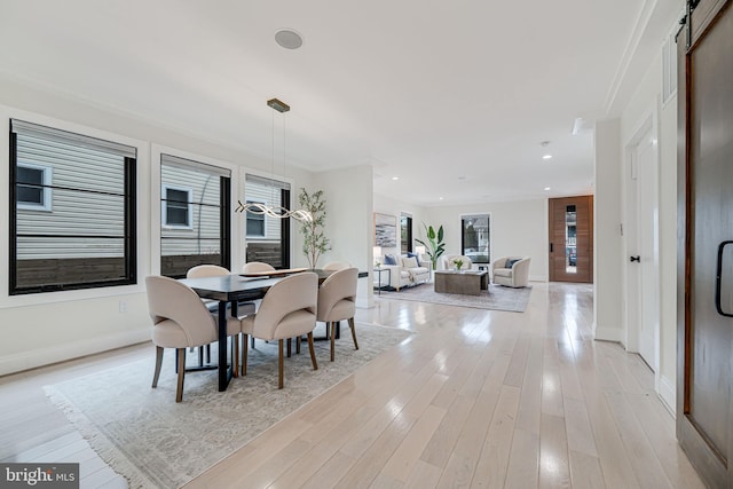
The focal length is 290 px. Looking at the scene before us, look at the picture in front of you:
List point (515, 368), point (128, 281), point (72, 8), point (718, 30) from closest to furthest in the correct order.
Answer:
point (718, 30) → point (72, 8) → point (515, 368) → point (128, 281)

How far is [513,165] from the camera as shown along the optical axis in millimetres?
5398

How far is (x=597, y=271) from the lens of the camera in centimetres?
334

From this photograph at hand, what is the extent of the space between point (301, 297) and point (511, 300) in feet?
15.6

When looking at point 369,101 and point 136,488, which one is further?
point 369,101

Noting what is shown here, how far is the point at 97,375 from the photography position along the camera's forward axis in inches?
95.9

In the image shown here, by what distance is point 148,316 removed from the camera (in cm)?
333

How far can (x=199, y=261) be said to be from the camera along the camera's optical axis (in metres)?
3.98

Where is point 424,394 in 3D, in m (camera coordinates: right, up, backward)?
(0.42, -1.09, -2.12)

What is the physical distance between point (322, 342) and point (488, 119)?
3.21 m

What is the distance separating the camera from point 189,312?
2072 mm

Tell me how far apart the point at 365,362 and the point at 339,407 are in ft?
2.57

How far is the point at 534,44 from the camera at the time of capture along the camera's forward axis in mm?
2123

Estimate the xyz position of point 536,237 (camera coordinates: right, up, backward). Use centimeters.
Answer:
(505, 20, -866)

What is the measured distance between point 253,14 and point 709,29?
234 cm

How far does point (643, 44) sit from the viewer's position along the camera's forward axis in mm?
2037

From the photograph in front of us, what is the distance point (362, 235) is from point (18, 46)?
4.06m

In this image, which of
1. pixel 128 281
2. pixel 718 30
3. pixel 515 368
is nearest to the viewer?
pixel 718 30

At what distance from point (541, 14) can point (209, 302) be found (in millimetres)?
3607

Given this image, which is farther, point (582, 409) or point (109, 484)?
point (582, 409)

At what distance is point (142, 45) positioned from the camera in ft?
7.03

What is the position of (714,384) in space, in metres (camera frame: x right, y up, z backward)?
(1.48, -0.59, -1.24)

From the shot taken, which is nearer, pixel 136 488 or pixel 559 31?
pixel 136 488
